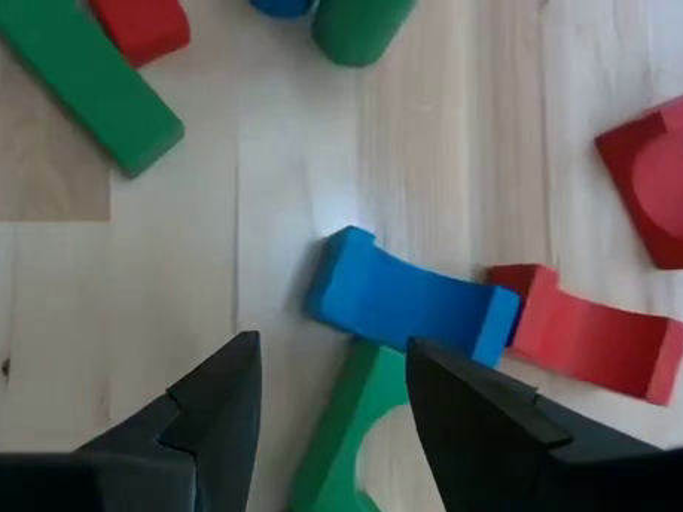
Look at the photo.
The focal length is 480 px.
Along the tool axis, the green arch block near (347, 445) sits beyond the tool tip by 21 millimetres.
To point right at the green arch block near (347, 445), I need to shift 5 millimetres to the right and 45 millimetres down.
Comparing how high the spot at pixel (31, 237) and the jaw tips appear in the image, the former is higher.
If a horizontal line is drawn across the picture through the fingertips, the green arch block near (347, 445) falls below it.
